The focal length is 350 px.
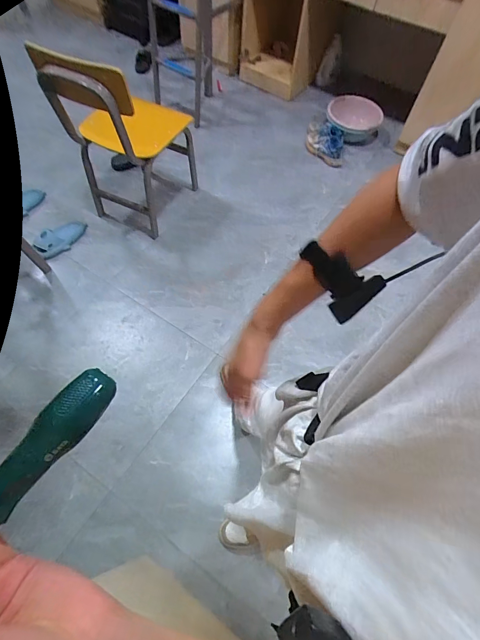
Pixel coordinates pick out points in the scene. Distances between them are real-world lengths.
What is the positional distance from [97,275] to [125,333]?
35.0 cm

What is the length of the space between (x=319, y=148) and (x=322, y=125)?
0.178 m

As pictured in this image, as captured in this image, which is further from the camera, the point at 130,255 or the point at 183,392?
the point at 130,255

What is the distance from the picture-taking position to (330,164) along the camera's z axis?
194.4 cm

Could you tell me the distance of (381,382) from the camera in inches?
11.42

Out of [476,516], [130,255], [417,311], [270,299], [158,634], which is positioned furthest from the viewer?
[130,255]

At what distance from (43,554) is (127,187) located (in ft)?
5.302

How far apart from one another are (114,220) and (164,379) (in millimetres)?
840

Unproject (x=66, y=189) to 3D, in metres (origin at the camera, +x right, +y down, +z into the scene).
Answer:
(-0.850, -0.638, 1.736)

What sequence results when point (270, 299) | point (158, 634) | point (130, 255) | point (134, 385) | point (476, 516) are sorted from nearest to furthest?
point (476, 516), point (158, 634), point (270, 299), point (134, 385), point (130, 255)

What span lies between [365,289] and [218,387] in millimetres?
995

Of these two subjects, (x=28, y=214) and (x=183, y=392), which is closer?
(x=183, y=392)

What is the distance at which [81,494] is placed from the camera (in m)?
1.144

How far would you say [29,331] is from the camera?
1.409 meters

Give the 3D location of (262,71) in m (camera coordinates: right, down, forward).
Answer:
(0.139, -1.568, 2.236)

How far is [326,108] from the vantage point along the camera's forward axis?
80.68 inches

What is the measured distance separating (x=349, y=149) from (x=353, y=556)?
206.4 centimetres

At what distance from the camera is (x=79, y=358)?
1.350 metres

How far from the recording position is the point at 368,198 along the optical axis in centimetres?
36.8

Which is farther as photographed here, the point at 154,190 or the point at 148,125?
the point at 154,190

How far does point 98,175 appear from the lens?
1862 mm

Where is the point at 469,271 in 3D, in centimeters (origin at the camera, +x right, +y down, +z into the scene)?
(13.7, -2.9, 21.2)

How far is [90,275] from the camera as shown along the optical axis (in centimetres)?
157.7
